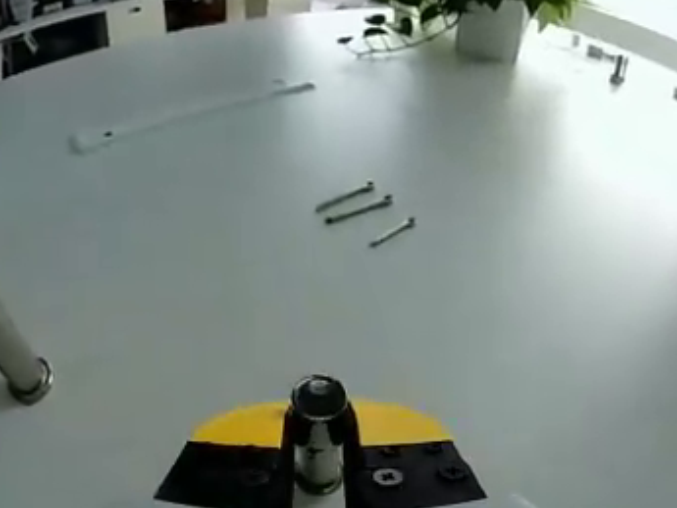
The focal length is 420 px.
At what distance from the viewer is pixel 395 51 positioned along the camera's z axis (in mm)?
663

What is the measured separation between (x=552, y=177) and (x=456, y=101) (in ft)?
0.617

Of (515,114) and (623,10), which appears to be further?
(623,10)

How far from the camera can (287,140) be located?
35.9 centimetres

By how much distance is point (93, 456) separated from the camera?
0.134m

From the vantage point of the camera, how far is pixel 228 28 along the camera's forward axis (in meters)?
0.848

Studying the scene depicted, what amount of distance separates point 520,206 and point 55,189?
37.0cm

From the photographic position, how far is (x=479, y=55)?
2.241ft

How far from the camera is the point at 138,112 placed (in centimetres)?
41.2

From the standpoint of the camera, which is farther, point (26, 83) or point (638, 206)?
point (26, 83)

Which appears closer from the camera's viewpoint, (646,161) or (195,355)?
(195,355)

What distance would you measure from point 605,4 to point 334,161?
2.378 metres

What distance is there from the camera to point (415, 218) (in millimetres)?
267

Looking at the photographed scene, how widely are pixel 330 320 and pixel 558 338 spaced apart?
12.1 cm

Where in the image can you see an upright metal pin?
(320,432)

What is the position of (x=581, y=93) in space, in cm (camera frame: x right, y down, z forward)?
(41.9, -26.2, 58.3)

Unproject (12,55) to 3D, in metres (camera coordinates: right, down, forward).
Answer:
(-2.998, -1.785, 2.645)

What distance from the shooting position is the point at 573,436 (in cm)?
15.1
